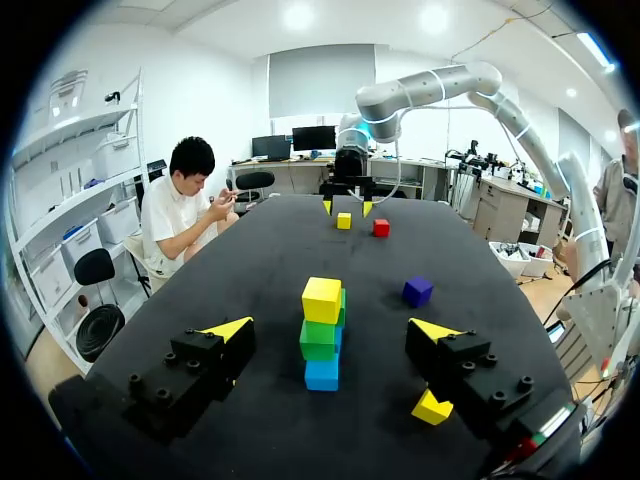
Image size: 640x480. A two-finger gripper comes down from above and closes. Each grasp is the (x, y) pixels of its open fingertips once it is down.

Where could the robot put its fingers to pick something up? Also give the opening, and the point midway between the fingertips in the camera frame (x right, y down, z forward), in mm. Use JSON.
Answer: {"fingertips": [[294, 317], [349, 322]], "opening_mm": 53, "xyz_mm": [-8, 72, 191]}

